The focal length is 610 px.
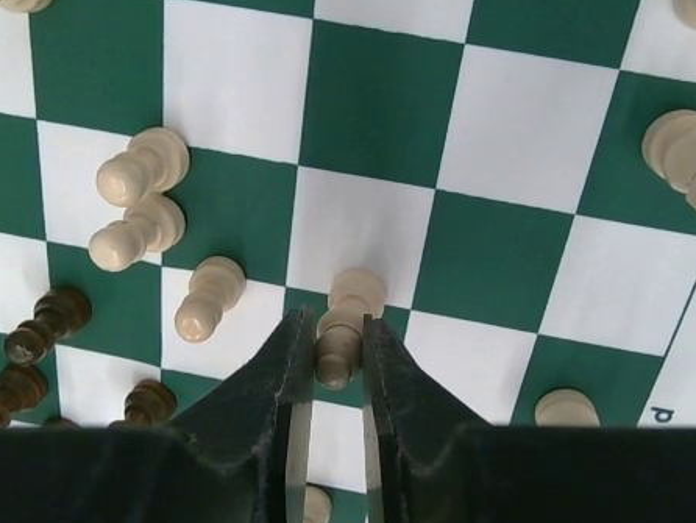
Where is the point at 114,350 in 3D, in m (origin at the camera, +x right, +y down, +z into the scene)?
(-0.075, 0.029, 0.196)

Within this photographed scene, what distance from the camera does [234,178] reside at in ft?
0.547

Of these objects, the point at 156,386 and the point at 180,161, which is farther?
the point at 156,386

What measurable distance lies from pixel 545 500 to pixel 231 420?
0.189ft

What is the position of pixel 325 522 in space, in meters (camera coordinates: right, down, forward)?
(-0.008, 0.088, 0.207)

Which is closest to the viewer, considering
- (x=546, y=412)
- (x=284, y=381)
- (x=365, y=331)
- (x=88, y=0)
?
(x=284, y=381)

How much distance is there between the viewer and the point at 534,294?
17.0 centimetres

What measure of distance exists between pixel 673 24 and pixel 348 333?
10.3cm

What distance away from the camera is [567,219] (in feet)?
0.525

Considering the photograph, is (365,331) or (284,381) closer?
(284,381)

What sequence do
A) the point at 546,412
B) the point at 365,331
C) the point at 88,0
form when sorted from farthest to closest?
the point at 546,412, the point at 88,0, the point at 365,331

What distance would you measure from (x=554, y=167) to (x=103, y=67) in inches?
4.70

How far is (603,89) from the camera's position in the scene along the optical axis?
0.478 feet

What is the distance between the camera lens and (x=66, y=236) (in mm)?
181

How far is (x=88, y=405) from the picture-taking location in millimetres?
208

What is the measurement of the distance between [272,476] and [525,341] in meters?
0.124

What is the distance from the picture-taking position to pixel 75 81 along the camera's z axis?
0.527 feet

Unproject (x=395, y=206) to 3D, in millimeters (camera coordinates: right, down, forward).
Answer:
(13, -15, 165)

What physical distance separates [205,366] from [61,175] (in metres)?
0.071

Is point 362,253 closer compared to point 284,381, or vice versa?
point 284,381

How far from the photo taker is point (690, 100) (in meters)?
0.144

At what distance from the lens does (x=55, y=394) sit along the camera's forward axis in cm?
20.8

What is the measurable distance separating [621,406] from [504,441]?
0.168m
